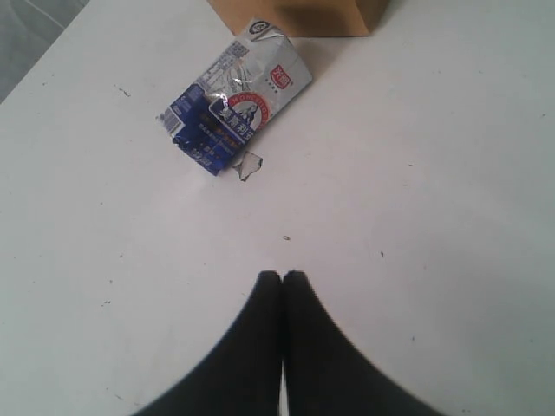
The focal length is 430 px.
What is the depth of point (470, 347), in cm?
16.9
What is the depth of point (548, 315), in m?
0.16
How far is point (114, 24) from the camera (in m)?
0.53
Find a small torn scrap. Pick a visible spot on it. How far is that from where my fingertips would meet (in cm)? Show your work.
Where the fingertips would meet: at (281, 302), depth ≈ 12.0 cm
Small torn scrap: at (251, 164), depth ≈ 28.7 cm
Ahead = object depth − fingertip depth = 28.7 − 12.0 = 16.7 cm
Right of the fingertips ≈ -1.8 cm
Down from the fingertips ≈ -4.8 cm
Total distance = √(ahead² + right² + down²) = √(16.7² + (-1.8)² + (-4.8)²) = 17.5 cm
